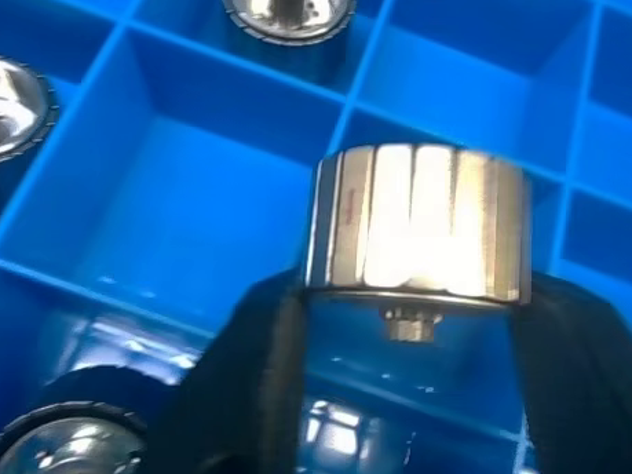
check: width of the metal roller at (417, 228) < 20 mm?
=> no
